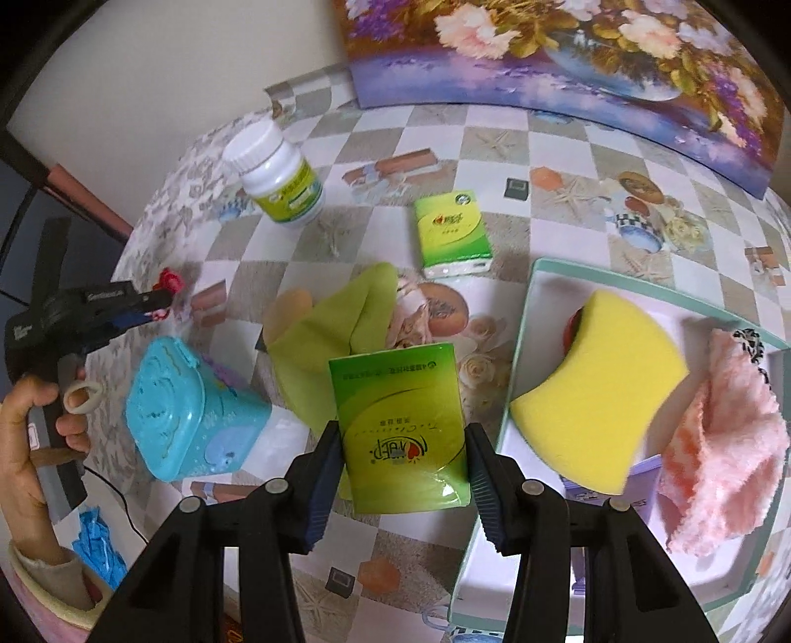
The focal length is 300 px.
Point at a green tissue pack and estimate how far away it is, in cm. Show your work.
Location: (400, 425)
Edge pixels: (342, 435), (464, 424)
Size in pixels = sqrt((464 - 342)^2 + (435 - 424)^2) = 122 px
Real size: about 4.4 cm
Depth = focal length * real size / size in pixels = 300 * 4.4 / 122 = 10.8 cm
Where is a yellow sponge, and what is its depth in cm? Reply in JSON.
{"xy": [602, 386], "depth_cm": 12.8}
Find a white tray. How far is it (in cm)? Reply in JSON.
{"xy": [544, 276], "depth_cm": 18.1}
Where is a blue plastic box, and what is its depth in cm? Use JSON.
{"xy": [188, 395], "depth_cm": 14.2}
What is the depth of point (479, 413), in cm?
18.5
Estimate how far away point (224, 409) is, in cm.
16.5
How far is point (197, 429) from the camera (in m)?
0.14
